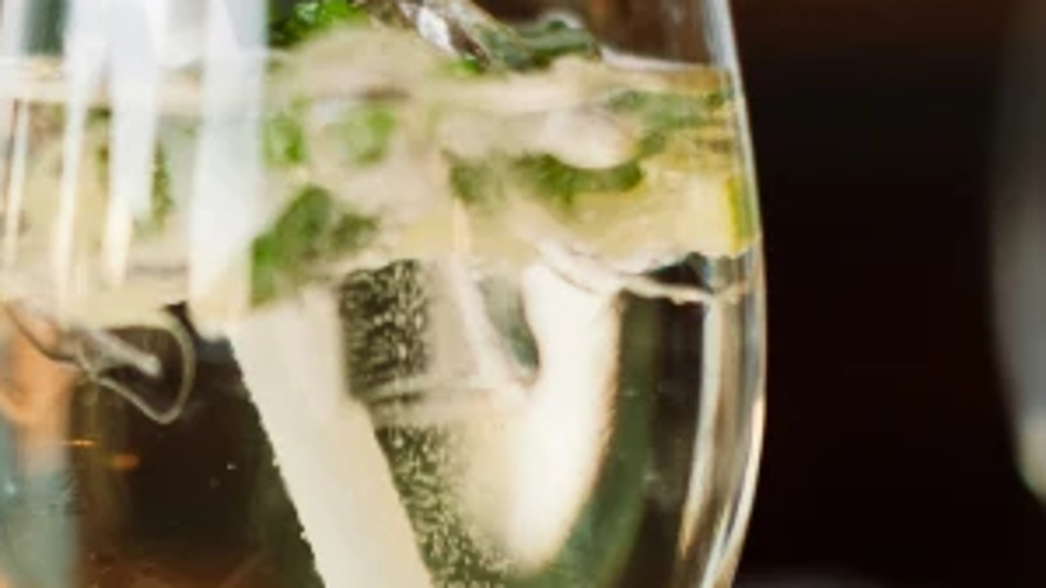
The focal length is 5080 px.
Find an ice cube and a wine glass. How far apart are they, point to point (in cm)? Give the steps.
Ice cube: at (477, 29), depth ≈ 47.2 cm
Wine glass: at (327, 516), depth ≈ 47.2 cm
Difference across the image ≈ 4.7 cm
Depth difference = 47.2 − 47.2 = 0.0 cm
Straight-line distance = √(difference across the image² + depth difference²) = √(4.7² + 0.0²) = 4.7 cm
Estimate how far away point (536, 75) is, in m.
0.47
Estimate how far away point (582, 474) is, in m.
0.48
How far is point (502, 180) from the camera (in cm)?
46.7
